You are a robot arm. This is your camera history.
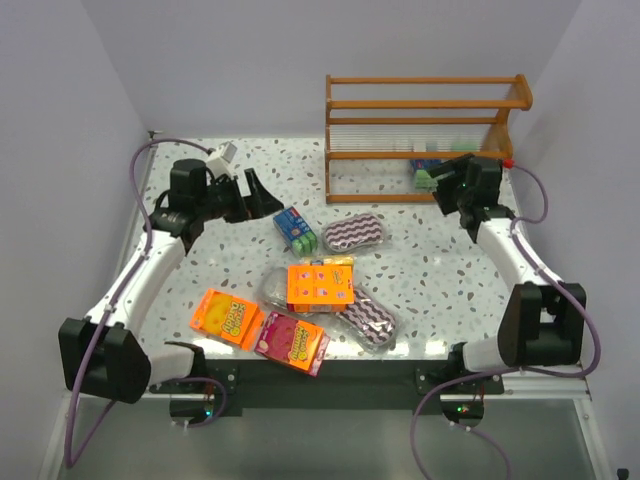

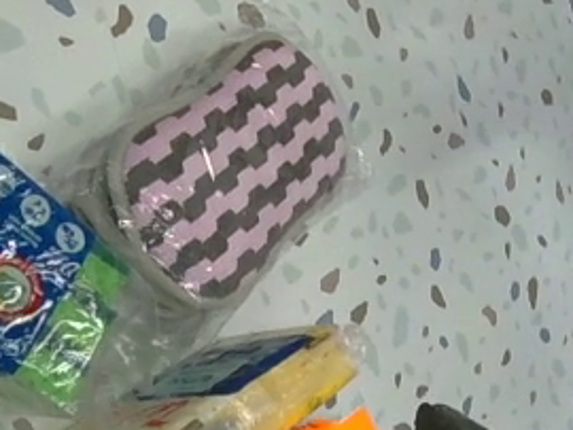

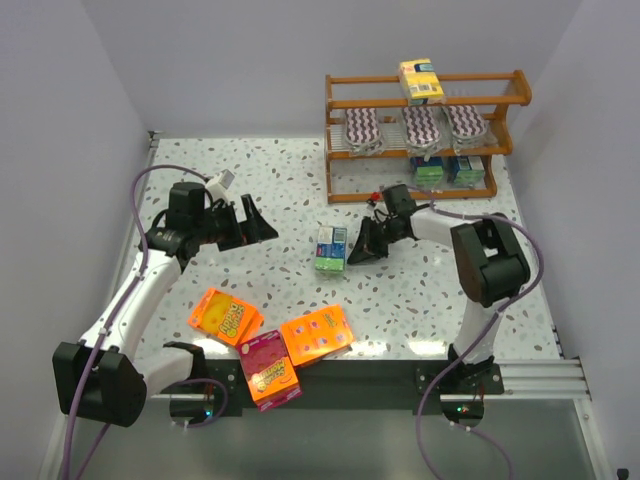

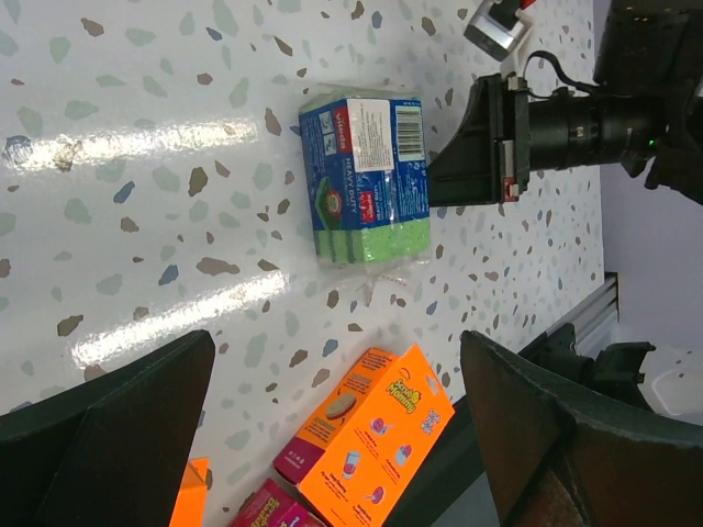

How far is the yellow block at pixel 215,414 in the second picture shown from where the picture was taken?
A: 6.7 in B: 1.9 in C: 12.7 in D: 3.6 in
C

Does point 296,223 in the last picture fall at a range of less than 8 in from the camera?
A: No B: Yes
A

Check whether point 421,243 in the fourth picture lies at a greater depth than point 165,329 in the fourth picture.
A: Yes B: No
A

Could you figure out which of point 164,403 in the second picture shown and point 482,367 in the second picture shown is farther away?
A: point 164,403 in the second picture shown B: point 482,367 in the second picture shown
B

